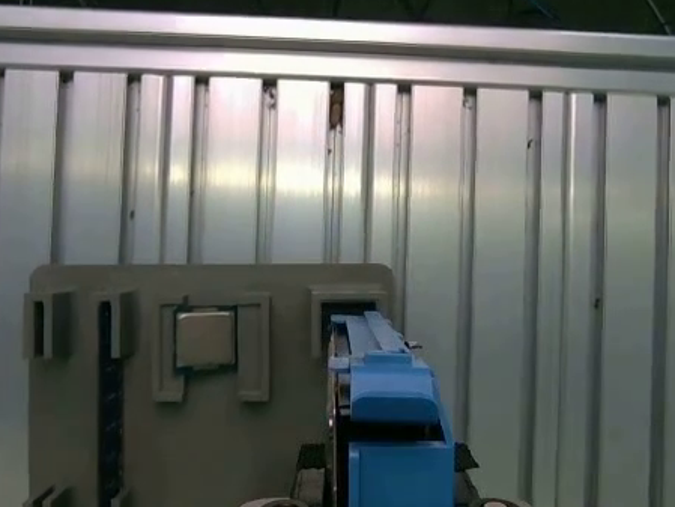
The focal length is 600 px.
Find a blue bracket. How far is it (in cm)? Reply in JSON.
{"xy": [399, 474], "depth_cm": 11.7}
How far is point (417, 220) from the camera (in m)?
0.355
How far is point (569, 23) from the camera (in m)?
1.223
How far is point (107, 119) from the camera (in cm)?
35.0
